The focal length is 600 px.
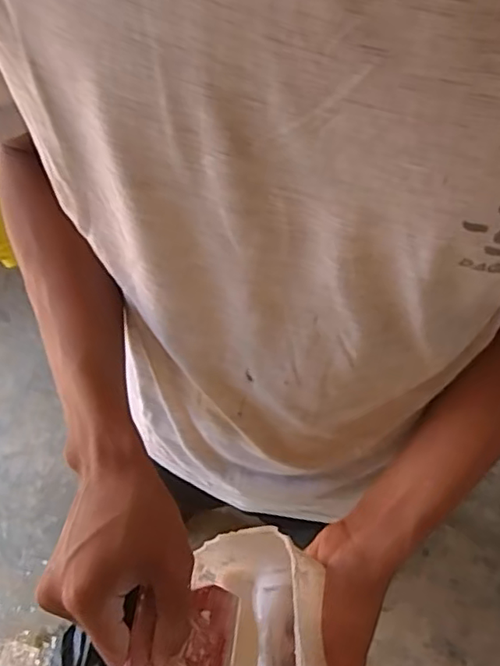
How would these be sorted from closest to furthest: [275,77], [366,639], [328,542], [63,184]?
[275,77] < [63,184] < [366,639] < [328,542]

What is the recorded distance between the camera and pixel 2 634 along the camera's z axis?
1241 millimetres

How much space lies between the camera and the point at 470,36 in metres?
0.187

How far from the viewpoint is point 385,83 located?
0.205 meters

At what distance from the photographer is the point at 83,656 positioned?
1184 mm

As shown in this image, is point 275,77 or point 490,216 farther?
point 490,216

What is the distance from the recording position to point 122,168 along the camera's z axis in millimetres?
269

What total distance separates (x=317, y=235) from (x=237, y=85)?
7.7cm

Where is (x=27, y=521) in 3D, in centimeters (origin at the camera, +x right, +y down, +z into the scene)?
(-50.5, 42.9, 131.3)

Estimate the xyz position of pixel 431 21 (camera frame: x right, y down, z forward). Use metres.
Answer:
(0.053, -0.090, 0.186)

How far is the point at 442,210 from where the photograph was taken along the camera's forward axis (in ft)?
0.787

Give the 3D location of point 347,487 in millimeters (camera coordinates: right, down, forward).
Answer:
(75, 120, 447)

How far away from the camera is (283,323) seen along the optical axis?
337 millimetres

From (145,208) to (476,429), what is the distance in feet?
0.831

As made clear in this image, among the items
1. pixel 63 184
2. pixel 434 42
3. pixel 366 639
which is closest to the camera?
pixel 434 42

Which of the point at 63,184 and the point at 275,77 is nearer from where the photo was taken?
the point at 275,77

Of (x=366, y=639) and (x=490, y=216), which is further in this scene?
(x=366, y=639)

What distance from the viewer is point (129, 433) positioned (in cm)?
35.7

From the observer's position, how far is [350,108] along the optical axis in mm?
217

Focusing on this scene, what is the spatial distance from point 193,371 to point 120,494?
9.5 cm

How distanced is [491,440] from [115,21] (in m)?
0.316

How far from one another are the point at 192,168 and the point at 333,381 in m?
0.164

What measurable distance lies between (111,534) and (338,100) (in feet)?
0.779
